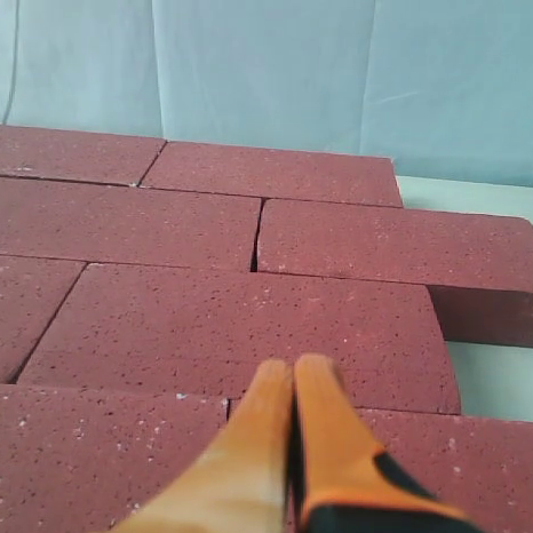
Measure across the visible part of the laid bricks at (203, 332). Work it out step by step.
Physical size ≈ 23.3 cm
Edge pixels: (55, 321), (445, 350)
Apparent size = √((445 - 55)² + (350 - 321)²) = 391 px
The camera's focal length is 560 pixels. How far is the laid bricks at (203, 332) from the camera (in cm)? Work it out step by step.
Distance from the camera = focal length · physical size / apparent size = 560 · 23.3 / 391 = 33.4 cm
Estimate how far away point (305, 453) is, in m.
0.086
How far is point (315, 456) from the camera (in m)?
0.080
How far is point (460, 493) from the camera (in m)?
0.256
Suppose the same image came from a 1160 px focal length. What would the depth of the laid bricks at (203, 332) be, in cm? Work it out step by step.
Distance from the camera = focal length · physical size / apparent size = 1160 · 23.3 / 391 = 69.1 cm
